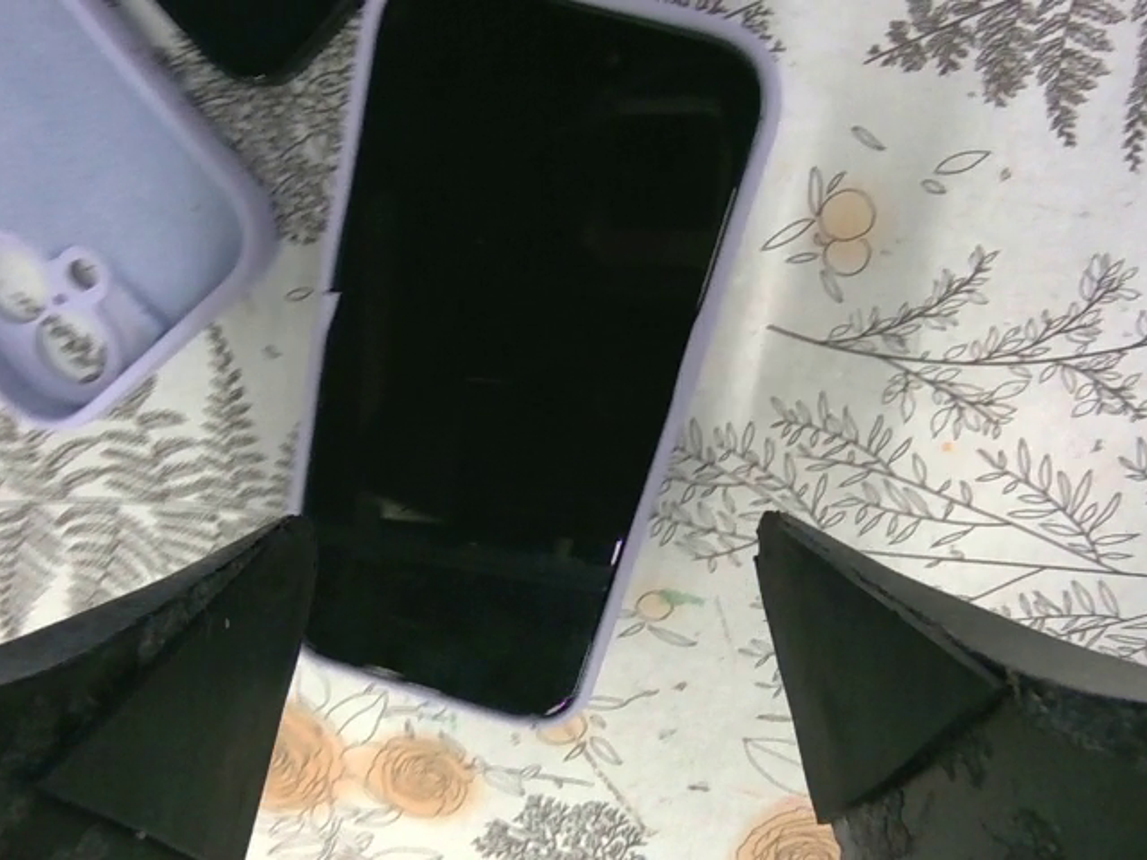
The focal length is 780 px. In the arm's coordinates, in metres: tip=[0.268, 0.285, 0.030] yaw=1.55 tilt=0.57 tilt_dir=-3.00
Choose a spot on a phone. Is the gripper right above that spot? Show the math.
Phone: at (565, 120)
Going straight down, the gripper lands at: (541, 506)
Error right in the image ≈ 0.005 m
Error up in the image ≈ 0.075 m
Image right, in the arm's axes = (cos(yaw), sin(yaw)) = (cos(1.55), sin(1.55)) = (0.021, 1.000)
Image up, in the arm's axes = (-sin(yaw), cos(yaw)) = (-1.000, 0.021)
Move = error right × image right + error up × image up = 0.005 × (0.021, 1.000) + 0.075 × (-1.000, 0.021) = (-0.075, 0.007) m
Goal = tip + move = (0.268, 0.285) + (-0.075, 0.007) = (0.193, 0.292) m
Length of the move = √((-0.075)² + 0.007²) = 0.075 m
Lined up (within 0.02 m)? 0.075 ≥ 0.02, so no
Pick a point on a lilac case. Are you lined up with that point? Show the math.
Lilac case: at (15, 171)
Going straight down, the gripper lands at: (541, 506)
Error right in the image ≈ -0.109 m
Error up in the image ≈ 0.069 m
Image right, in the arm's axes = (cos(yaw), sin(yaw)) = (cos(1.55), sin(1.55)) = (0.021, 1.000)
Image up, in the arm's axes = (-sin(yaw), cos(yaw)) = (-1.000, 0.021)
Move = error right × image right + error up × image up = -0.109 × (0.021, 1.000) + 0.069 × (-1.000, 0.021) = (-0.071, -0.108) m
Goal = tip + move = (0.268, 0.285) + (-0.071, -0.108) = (0.197, 0.177) m
Length of the move = √((-0.071)² + (-0.108)²) = 0.129 m
Lined up (within 0.02 m)? 0.129 ≥ 0.02, so no
